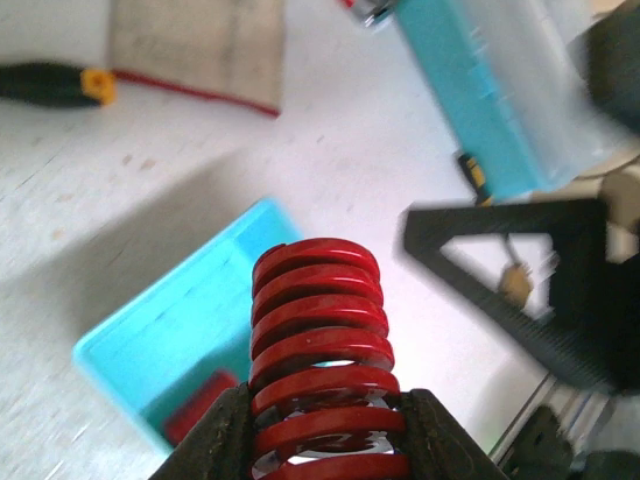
1. Camera-to-spring @ [321, 343] range?
Around 8.2 centimeters.
2. Need depth of the tray @ [148, 331] from the camera.
Around 29.9 centimeters.
3. How far into the scene is the spot at [133, 53], counting from the camera?
Around 33.0 centimeters.
4. Can you tell how far the spot at [315, 167] is from the camera?
Around 40.4 centimeters.
5. Please report the distance between the lens and the spot at [579, 207].
Around 12.4 centimeters.
6. What's the distance to the spot at [163, 110] from the camera position?
Around 34.3 centimeters.
7. As seen in the photo, which lies farther from the camera: the spot at [290, 255] or the spot at [203, 280]?
The spot at [203, 280].
8. What's the z-distance of the spot at [250, 404] from the camera?
Around 8.6 centimeters.
